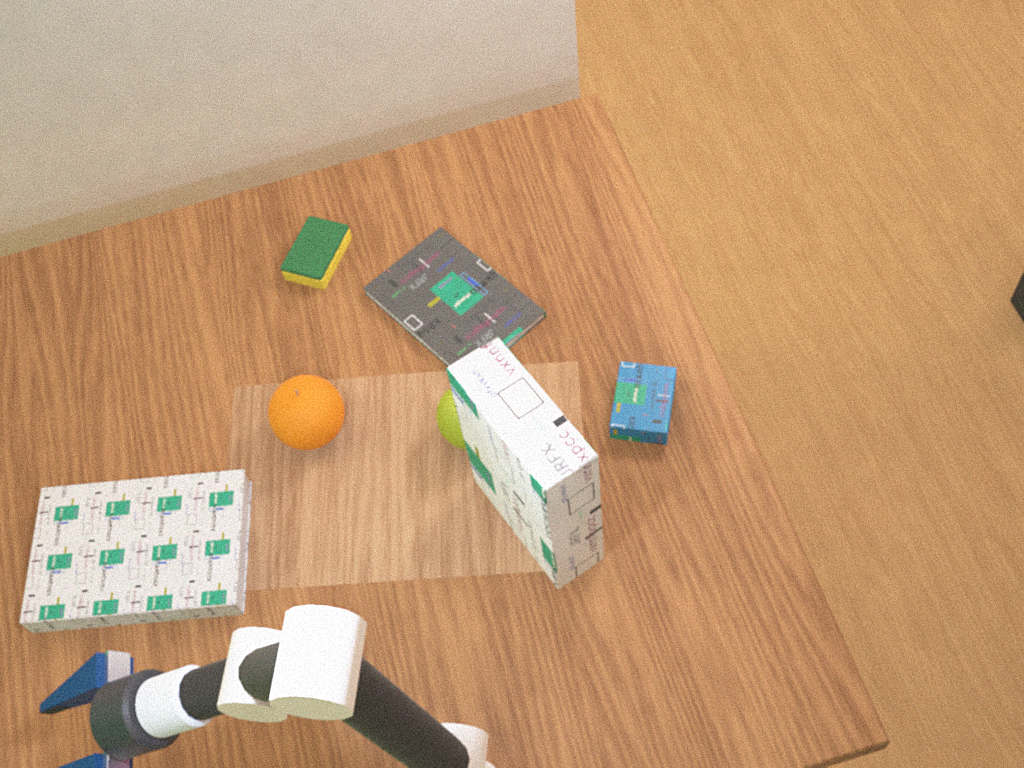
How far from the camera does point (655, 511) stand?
128.2 cm

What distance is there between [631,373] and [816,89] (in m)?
1.595

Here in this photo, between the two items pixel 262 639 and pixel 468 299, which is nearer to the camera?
pixel 262 639

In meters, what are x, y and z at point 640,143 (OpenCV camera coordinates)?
(0.284, -0.531, 2.654)

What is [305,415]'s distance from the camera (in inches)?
51.08

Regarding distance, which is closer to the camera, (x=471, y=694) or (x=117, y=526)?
(x=471, y=694)

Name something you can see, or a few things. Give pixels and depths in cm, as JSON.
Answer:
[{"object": "box", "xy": [529, 461], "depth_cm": 106.2}]

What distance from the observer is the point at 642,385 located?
52.37 inches

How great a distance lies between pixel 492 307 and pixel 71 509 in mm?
522

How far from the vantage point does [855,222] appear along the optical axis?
249.3 cm

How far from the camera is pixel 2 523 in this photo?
4.408ft

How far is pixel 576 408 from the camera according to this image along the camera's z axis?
1355 mm

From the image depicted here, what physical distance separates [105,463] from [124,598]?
190mm

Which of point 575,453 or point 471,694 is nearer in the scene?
point 575,453

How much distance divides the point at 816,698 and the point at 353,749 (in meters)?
0.454

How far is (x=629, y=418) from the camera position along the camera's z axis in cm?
131.0

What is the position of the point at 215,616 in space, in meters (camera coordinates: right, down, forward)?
(-0.311, 0.244, 1.262)

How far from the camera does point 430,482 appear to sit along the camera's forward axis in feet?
4.340
